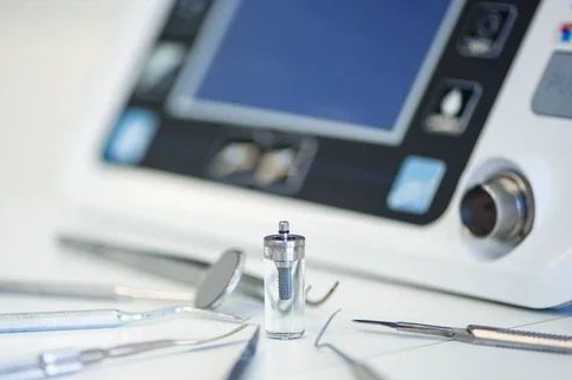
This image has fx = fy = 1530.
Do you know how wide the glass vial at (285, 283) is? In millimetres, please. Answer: About 15 mm.
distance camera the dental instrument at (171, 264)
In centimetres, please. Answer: About 68.9 cm.
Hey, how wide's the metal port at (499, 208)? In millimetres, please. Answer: About 28 mm across.
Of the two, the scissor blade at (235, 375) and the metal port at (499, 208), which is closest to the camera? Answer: The closer one is the scissor blade.
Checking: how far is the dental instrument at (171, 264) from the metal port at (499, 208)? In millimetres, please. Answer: My estimate is 154 mm.
